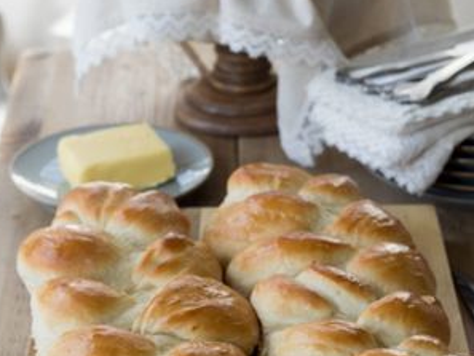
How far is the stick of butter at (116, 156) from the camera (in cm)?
142.2
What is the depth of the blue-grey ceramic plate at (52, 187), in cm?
147.9
